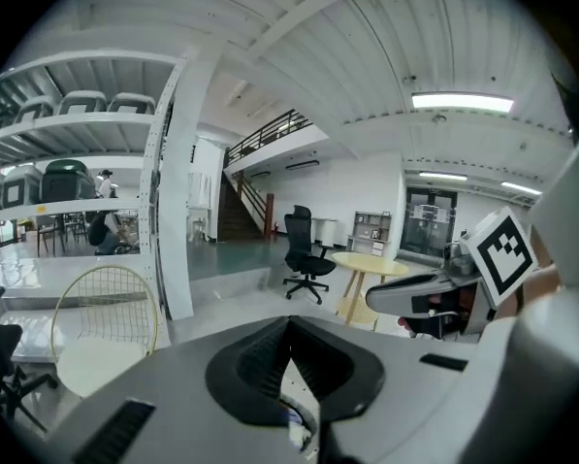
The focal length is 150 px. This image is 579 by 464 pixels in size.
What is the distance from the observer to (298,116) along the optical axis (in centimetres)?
347.4

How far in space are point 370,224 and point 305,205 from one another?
6.709ft

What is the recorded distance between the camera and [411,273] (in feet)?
9.68

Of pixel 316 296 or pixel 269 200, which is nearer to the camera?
pixel 316 296

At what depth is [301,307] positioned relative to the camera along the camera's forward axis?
151.2 centimetres

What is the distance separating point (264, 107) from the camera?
5821 mm

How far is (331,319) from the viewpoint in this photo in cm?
131.3

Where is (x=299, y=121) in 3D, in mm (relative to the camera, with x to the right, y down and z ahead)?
(272, -2979, 3490)

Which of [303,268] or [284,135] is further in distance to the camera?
[284,135]

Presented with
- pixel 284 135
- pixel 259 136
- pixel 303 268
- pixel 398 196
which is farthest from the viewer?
pixel 259 136

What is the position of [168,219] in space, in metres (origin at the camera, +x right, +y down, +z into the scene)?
(-0.918, -0.107, 0.925)

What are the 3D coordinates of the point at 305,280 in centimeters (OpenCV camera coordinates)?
(21.8, 62.5, 184.1)

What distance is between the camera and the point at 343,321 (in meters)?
1.29

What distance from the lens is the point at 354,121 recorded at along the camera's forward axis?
88.79 inches

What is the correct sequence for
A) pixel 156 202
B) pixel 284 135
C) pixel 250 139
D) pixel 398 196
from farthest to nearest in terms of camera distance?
pixel 250 139 > pixel 284 135 > pixel 398 196 > pixel 156 202

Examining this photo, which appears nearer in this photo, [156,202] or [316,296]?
[156,202]

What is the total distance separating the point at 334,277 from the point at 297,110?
2807mm

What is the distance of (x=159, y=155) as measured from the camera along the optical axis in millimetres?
829

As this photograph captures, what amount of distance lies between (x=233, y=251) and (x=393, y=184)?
11.964 ft

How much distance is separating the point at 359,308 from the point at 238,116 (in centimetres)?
873.9

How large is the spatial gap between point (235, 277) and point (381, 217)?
10.612ft

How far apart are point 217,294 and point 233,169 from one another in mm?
5533

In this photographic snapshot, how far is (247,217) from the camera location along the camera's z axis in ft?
14.45
